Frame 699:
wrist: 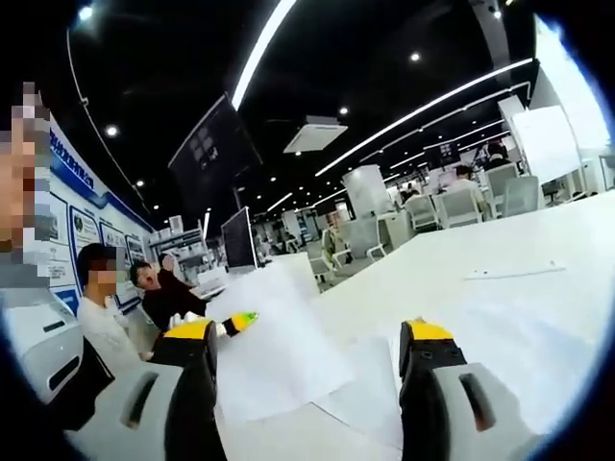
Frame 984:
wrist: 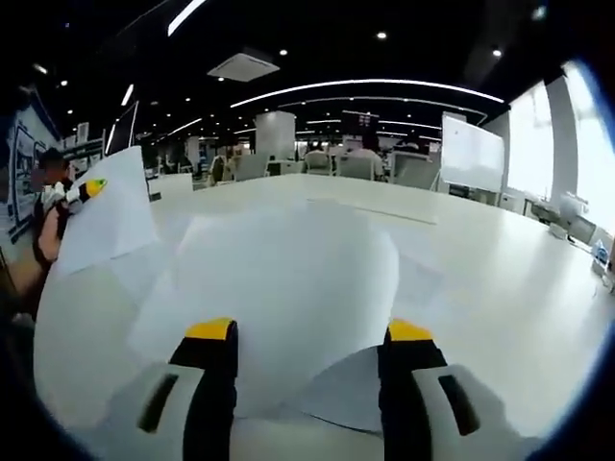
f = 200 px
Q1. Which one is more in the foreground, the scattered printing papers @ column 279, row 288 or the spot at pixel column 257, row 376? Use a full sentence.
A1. Looking at the scattered printing papers @ column 279, row 288 and the spot at pixel column 257, row 376, the camera sits closer to the spot at pixel column 257, row 376.

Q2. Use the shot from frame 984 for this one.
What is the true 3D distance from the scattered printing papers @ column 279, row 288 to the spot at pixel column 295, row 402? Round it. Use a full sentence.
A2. From the scattered printing papers @ column 279, row 288 to the spot at pixel column 295, row 402 it is 0.1 m.

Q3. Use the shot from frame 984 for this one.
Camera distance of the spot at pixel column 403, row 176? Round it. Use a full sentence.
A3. The camera sees the spot at pixel column 403, row 176 at a depth of 1.2 m.

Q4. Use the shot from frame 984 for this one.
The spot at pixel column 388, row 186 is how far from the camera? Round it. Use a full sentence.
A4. The spot at pixel column 388, row 186 is at a depth of 0.8 m.

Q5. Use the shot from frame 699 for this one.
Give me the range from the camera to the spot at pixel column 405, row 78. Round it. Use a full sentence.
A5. The distance between the lens and the spot at pixel column 405, row 78 is 2.3 m.

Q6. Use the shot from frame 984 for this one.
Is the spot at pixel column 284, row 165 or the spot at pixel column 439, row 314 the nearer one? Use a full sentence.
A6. In the depth comparison of the spot at pixel column 284, row 165 and the spot at pixel column 439, row 314, the closer one is the spot at pixel column 439, row 314.

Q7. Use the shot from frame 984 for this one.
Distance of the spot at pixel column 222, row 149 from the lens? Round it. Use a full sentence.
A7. The camera sees the spot at pixel column 222, row 149 at a depth of 4.7 m.

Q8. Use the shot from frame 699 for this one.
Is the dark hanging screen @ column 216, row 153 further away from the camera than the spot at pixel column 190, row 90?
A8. no

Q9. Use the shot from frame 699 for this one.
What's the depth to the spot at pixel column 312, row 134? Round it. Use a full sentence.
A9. Seen from the camera, the spot at pixel column 312, row 134 lies at a depth of 3.1 m.

